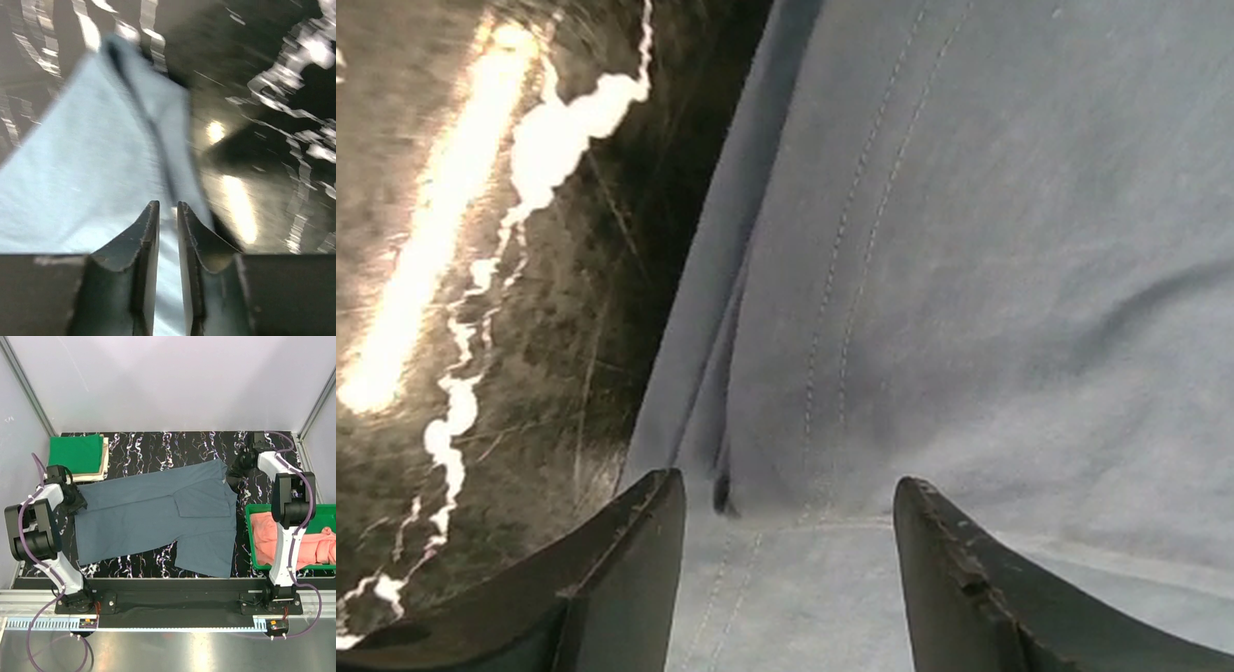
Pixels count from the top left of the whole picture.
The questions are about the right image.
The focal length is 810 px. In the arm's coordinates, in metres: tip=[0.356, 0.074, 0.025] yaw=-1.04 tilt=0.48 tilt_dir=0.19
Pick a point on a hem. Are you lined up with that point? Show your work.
Hem: at (755, 305)
Going straight down, the gripper lands at: (777, 458)
Offset right in the image ≈ -0.004 m
Offset up in the image ≈ 0.033 m
Image right, in the arm's axes = (cos(yaw), sin(yaw)) = (cos(-1.04), sin(-1.04)) = (0.506, -0.862)
Image up, in the arm's axes = (-sin(yaw), cos(yaw)) = (0.862, 0.506)
Move = offset right × image right + offset up × image up = -0.004 × (0.506, -0.862) + 0.033 × (0.862, 0.506) = (0.026, 0.020) m
New position = tip + move = (0.356, 0.074) + (0.026, 0.020) = (0.382, 0.094) m
Distance to move = √(0.026² + 0.020²) = 0.033 m
Lined up (within 0.02 m)? 0.033 ≥ 0.02, so no
